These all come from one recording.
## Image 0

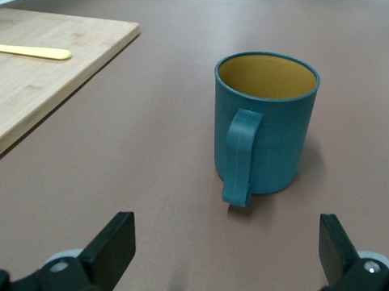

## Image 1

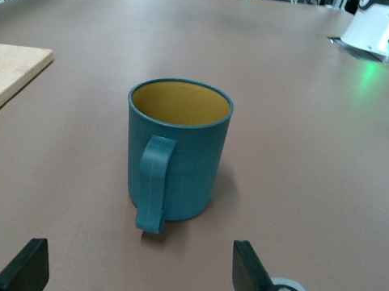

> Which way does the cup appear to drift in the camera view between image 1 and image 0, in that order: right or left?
right
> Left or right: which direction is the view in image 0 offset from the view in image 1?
left
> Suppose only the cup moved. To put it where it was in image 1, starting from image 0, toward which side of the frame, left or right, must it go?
left
